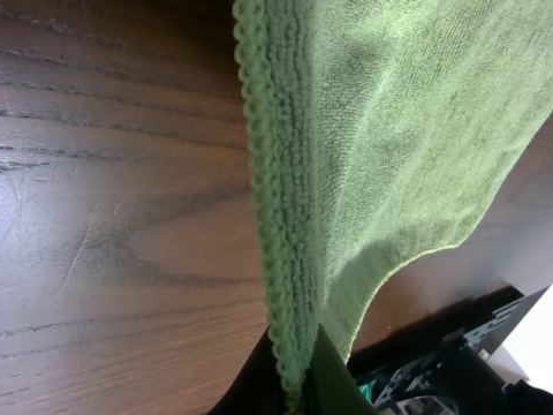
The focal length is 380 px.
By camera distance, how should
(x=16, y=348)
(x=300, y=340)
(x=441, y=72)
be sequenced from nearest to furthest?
(x=300, y=340) < (x=16, y=348) < (x=441, y=72)

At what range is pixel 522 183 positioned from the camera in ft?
1.06

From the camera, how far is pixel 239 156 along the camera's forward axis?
0.15 meters

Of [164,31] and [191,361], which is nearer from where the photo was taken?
[164,31]

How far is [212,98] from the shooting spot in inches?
5.19

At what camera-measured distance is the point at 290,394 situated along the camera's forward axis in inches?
2.67

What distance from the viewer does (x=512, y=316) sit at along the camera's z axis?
536mm

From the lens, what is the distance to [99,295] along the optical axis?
15.6 cm

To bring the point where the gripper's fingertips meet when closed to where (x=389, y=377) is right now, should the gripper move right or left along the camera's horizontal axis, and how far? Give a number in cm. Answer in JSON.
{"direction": "right", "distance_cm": 10.8}

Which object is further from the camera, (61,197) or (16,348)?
(16,348)

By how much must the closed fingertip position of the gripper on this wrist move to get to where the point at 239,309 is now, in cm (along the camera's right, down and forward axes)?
(-2.4, 2.4, 11.7)

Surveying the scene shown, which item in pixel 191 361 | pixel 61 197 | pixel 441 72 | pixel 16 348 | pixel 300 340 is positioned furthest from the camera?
pixel 191 361

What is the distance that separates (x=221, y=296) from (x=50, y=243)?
0.09 meters

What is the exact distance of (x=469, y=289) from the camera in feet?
1.39

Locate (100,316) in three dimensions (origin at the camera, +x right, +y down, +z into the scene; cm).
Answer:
(-7.5, 4.7, 16.3)

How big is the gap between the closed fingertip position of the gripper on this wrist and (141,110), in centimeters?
8.4

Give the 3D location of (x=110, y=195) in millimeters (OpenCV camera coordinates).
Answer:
(-58, -4, 133)

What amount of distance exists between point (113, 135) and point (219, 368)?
0.561 ft

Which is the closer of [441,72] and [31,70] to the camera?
[31,70]

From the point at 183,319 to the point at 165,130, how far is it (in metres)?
0.10

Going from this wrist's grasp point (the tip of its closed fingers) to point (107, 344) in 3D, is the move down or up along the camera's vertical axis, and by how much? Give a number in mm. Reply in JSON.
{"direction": "down", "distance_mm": 29}

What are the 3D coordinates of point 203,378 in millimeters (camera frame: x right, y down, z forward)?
(-46, 107, 235)

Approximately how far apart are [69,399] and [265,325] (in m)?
0.11

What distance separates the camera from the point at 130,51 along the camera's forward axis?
11.0 cm

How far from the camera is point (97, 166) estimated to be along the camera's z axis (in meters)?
0.12

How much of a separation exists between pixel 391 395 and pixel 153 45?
0.41m

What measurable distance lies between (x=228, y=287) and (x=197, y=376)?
0.07m
